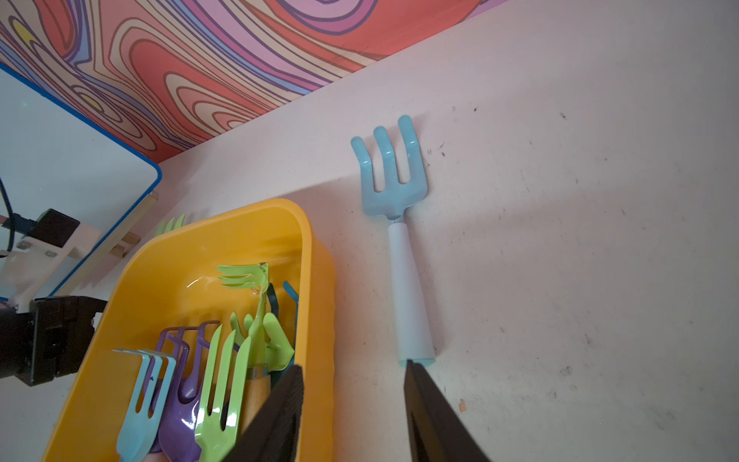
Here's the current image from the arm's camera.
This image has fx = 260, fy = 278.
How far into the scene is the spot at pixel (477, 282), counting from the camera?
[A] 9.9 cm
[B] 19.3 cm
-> B
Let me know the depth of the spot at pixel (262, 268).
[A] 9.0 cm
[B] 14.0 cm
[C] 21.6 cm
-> C
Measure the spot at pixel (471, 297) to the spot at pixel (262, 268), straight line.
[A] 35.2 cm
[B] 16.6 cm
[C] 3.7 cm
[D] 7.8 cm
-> B
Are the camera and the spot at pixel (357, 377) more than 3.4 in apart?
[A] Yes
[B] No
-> A
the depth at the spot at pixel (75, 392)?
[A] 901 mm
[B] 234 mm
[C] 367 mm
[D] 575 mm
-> B
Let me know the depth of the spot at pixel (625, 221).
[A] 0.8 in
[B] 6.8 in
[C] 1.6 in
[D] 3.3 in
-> B
